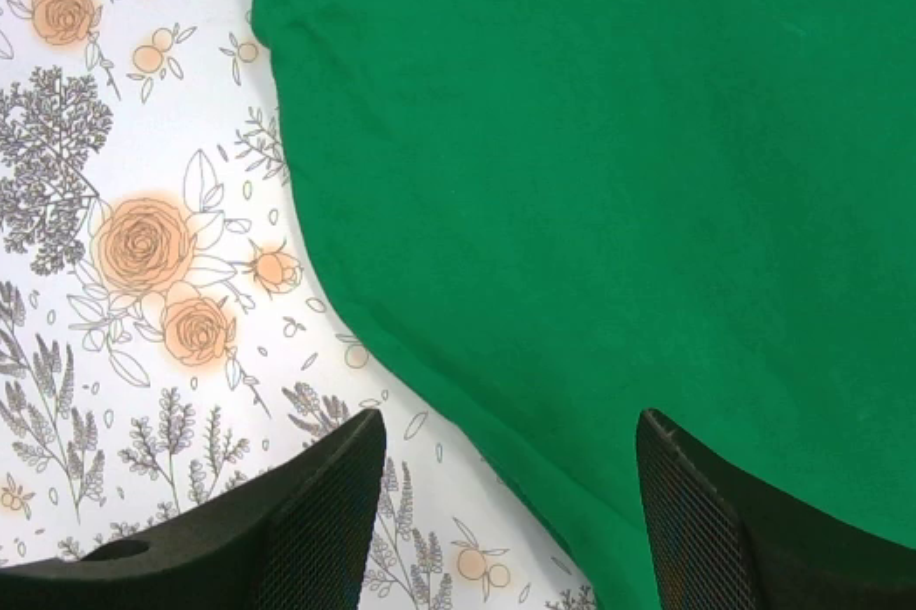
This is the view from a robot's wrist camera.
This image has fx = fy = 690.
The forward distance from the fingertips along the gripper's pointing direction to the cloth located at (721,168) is 13cm.
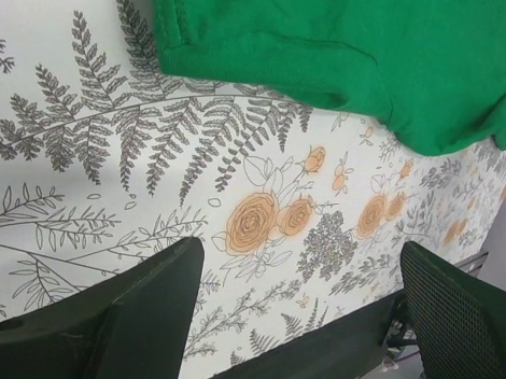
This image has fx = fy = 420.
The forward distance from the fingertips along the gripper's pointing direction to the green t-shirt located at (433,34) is 20cm.
